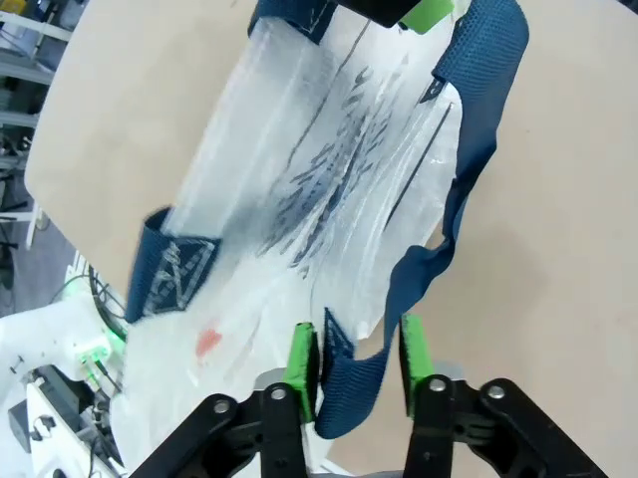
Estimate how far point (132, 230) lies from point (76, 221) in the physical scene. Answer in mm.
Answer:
140 millimetres
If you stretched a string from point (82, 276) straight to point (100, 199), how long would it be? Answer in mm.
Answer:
323 millimetres
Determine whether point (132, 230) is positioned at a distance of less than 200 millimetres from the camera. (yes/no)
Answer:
no
